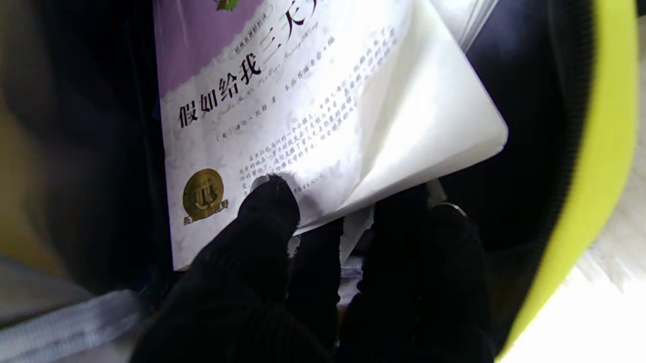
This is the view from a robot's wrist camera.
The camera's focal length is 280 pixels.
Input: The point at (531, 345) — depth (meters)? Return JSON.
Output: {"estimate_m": 0.121}
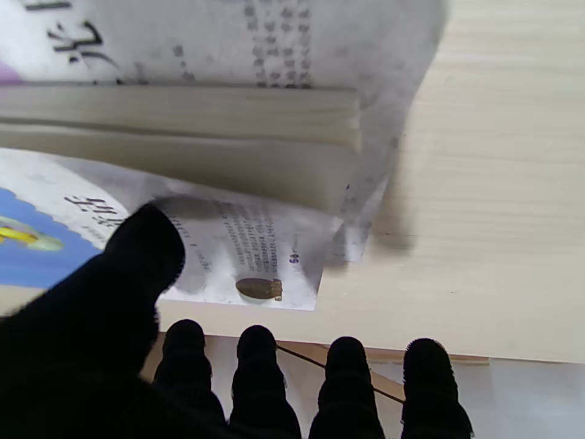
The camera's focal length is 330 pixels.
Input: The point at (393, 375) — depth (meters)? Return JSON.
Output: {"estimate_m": 0.412}
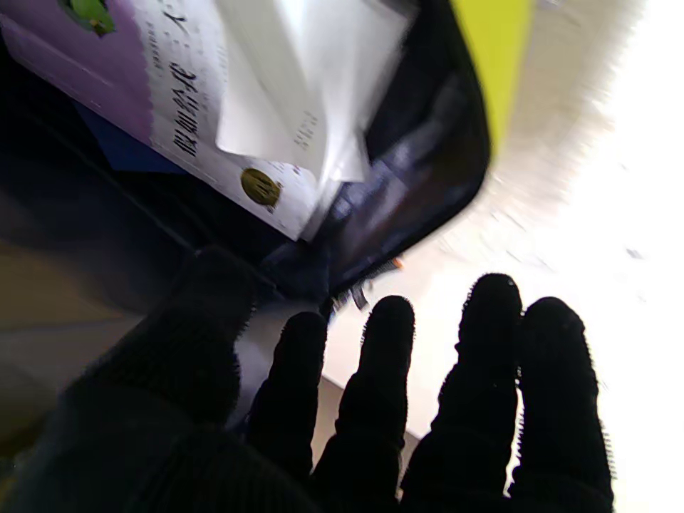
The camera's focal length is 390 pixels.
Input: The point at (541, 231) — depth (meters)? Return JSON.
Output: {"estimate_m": 0.200}
